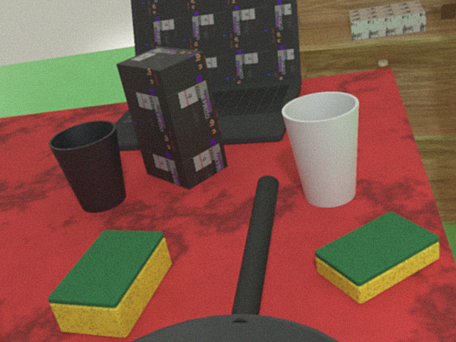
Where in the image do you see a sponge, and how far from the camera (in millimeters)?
[111,283], 516 millimeters

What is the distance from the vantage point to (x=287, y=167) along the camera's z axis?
0.736m

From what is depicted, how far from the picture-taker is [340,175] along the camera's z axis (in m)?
0.614

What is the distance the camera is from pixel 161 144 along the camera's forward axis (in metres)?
0.730

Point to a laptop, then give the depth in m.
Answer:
[235, 60], 0.996 m

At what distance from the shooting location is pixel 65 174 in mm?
704

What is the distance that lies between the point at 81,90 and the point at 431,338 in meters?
3.989

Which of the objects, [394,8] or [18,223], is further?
[394,8]

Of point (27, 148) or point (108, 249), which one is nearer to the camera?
point (108, 249)

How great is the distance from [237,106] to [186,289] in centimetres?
43.3

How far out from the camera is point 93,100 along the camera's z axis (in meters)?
3.899

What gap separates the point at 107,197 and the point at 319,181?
266mm

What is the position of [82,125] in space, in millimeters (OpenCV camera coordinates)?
(-187, -59, 741)

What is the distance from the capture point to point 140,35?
104.4 cm

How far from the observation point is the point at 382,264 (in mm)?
493

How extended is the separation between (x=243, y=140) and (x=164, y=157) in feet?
0.437

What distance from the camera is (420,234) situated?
0.521 m

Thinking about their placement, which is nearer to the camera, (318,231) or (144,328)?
(144,328)

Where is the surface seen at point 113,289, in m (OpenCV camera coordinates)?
(-0.100, 0.104, 0.507)
